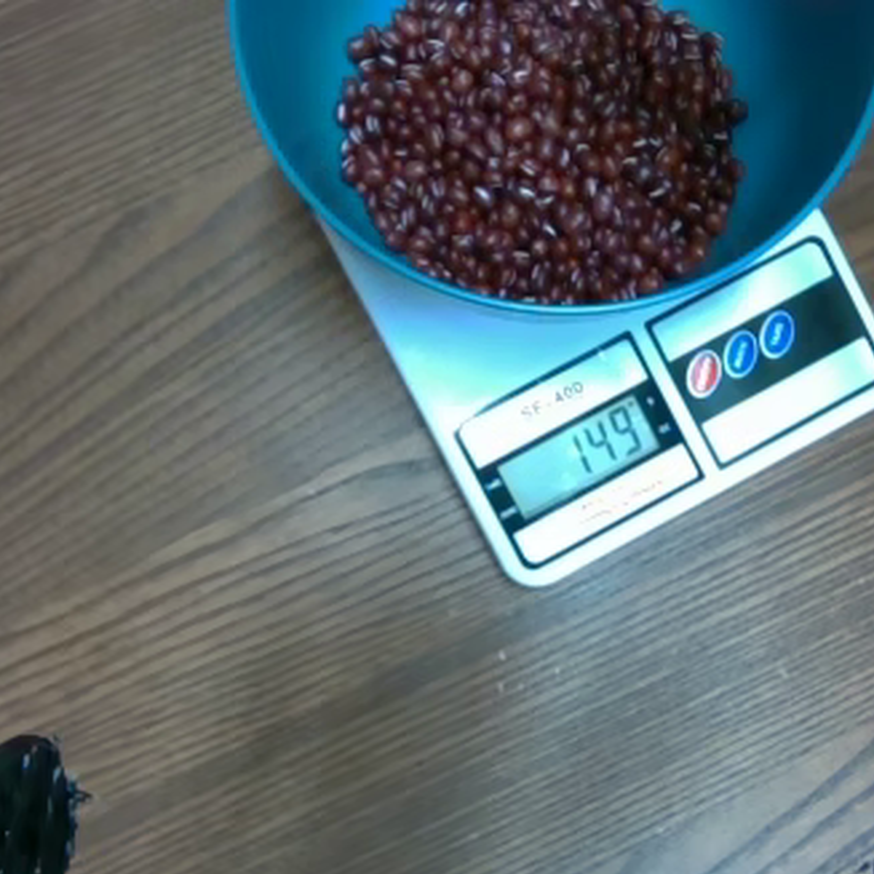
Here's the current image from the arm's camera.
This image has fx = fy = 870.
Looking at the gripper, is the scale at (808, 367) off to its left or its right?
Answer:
right
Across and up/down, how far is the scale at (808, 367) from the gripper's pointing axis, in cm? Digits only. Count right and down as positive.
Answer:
+10.7, +2.2
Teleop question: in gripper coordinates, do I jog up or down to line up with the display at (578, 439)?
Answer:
down
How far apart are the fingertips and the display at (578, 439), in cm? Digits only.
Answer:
20.3
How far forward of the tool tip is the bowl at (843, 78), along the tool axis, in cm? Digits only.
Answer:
18.4
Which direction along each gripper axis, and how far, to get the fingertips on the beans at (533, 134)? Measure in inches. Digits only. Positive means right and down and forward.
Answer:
+0.5, -2.0, +8.0
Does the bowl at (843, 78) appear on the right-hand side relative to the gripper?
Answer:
yep
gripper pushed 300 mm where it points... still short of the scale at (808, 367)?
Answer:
nope
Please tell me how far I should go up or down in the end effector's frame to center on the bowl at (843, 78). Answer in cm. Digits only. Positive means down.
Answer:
-6.8
